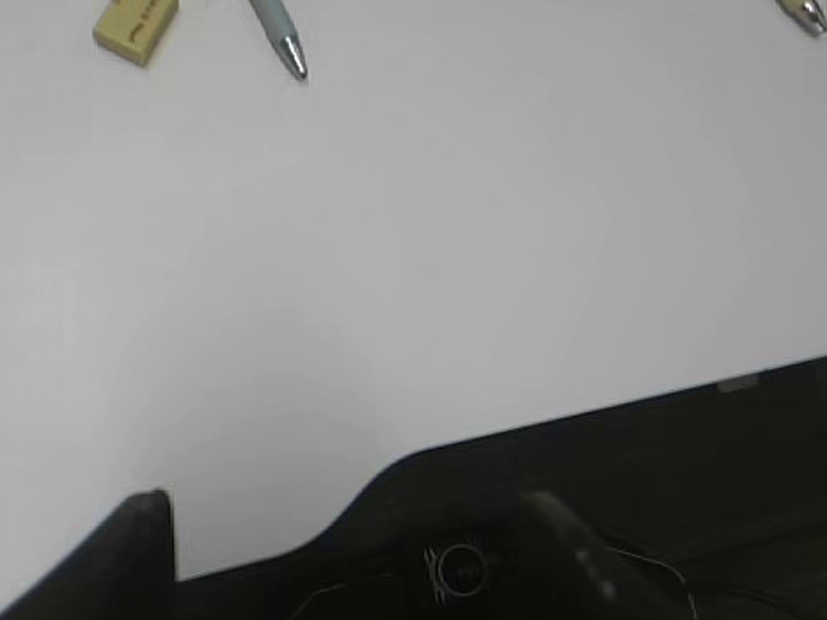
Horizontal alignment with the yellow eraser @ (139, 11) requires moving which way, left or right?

left

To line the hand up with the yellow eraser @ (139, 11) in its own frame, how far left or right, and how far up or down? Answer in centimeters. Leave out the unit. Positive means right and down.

[-7.4, -6.6]

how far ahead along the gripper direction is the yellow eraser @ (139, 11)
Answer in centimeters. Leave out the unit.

26.1

